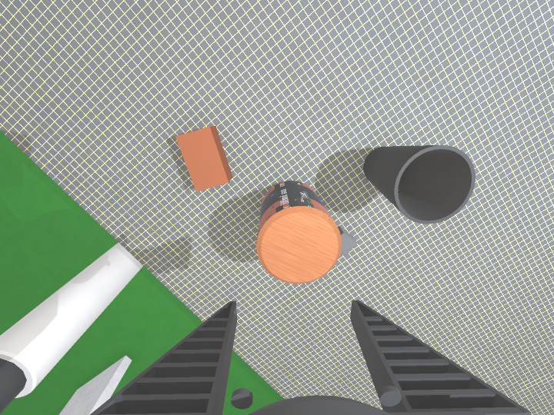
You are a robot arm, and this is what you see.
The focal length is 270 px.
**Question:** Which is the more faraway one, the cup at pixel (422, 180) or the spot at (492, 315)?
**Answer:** the spot at (492, 315)

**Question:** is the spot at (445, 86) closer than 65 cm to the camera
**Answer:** yes

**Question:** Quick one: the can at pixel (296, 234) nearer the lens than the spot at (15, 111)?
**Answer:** yes

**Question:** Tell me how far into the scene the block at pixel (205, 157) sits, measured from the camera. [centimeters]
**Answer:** approx. 28.0 cm

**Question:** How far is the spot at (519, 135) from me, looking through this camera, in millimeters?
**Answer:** approx. 312 mm

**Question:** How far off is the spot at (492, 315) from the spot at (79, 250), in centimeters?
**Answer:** approx. 138.4 cm

